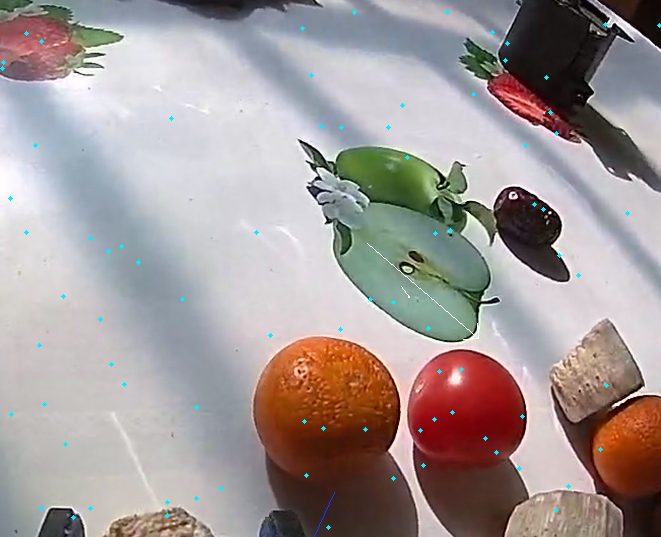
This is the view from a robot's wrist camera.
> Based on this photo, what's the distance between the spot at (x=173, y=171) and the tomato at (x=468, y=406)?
11.7 cm
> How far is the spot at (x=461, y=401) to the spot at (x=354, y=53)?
20.7 cm
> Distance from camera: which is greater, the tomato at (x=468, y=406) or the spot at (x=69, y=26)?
the spot at (x=69, y=26)
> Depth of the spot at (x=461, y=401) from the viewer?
14.4 cm
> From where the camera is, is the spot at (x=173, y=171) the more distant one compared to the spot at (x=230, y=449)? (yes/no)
yes
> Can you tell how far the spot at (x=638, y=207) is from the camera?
30.4 cm
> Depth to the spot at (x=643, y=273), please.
26.1 cm
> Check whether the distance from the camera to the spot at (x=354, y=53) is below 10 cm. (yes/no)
no
